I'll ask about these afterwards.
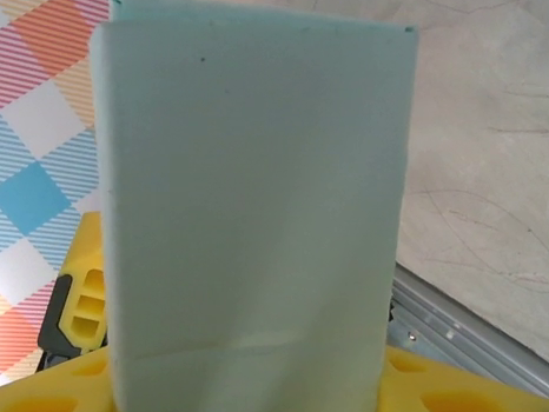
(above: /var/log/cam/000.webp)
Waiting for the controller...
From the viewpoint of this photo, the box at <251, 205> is 6.5 centimeters away.
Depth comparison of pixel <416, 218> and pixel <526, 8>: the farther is pixel <416, 218>.
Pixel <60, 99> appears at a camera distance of 64.7 centimeters.
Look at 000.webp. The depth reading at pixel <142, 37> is 5.6 centimeters.
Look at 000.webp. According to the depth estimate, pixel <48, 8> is 60.8 centimeters from the camera.
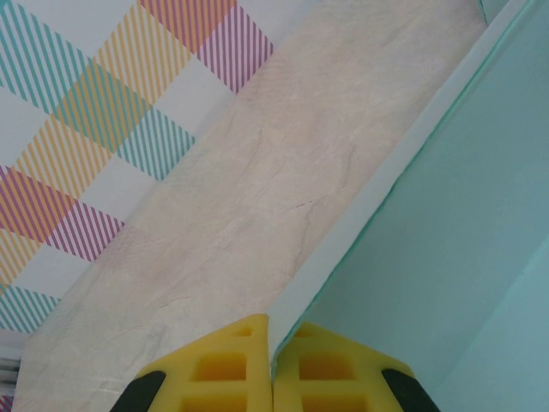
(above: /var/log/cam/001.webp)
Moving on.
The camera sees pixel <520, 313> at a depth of 15.6 centimeters.
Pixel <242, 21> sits 44.8 centimeters from the camera.
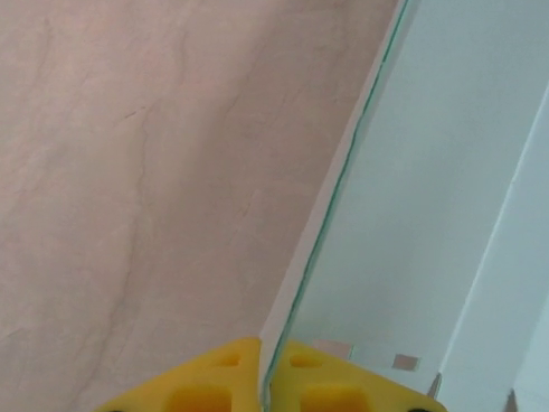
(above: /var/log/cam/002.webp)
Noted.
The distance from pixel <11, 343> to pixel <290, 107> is 24.1 centimeters.
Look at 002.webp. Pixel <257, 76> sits 27.3 centimeters from the camera.
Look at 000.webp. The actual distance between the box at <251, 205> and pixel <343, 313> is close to 2.3 centimeters.
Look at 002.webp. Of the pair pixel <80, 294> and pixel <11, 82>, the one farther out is pixel <11, 82>.
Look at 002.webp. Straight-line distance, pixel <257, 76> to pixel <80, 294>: 18.0 centimeters.
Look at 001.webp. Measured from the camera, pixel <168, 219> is 44.5 centimeters away.
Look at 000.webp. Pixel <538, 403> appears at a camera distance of 6.9 centimeters.
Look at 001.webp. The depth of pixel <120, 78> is 42.4 centimeters.
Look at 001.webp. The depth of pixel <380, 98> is 29.8 centimeters.
